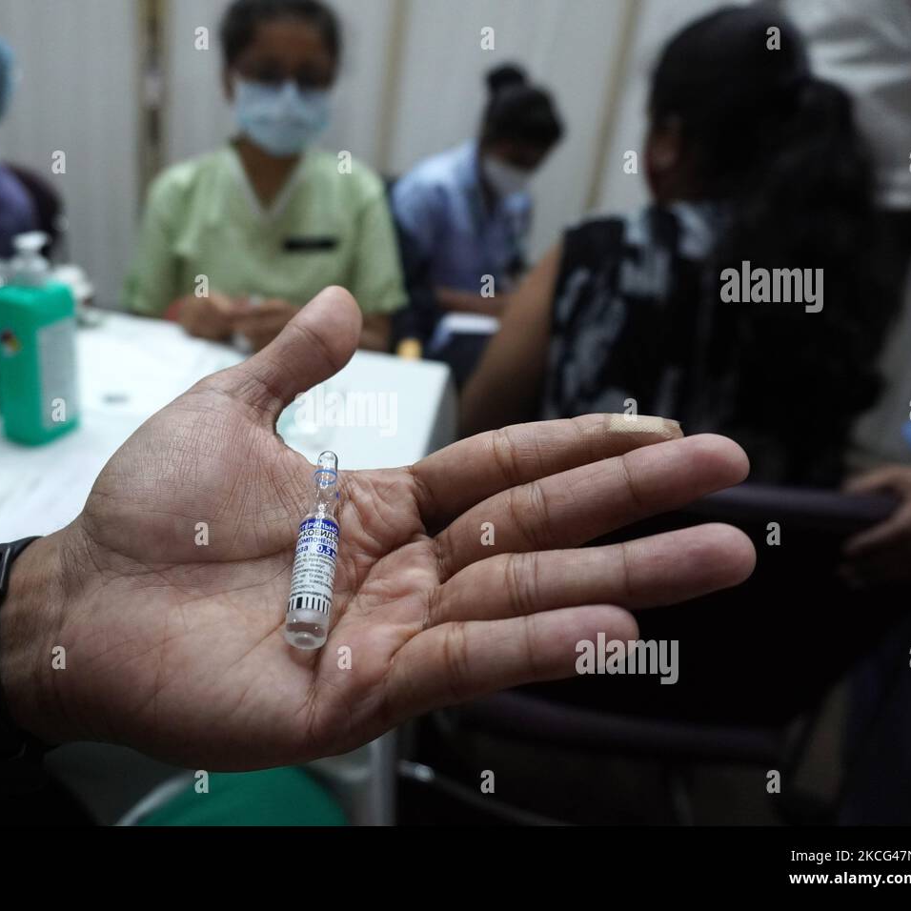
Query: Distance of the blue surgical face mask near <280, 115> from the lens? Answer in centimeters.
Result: 123.1 centimeters
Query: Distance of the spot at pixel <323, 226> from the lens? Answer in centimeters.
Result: 128.3 centimeters
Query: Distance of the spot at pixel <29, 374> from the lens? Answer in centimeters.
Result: 72.1 centimeters
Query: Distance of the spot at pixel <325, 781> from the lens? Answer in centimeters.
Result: 67.9 centimeters
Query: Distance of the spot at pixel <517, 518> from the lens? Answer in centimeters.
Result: 50.3 centimeters
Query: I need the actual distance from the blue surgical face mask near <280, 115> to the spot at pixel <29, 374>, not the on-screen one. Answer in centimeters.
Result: 66.7 centimeters
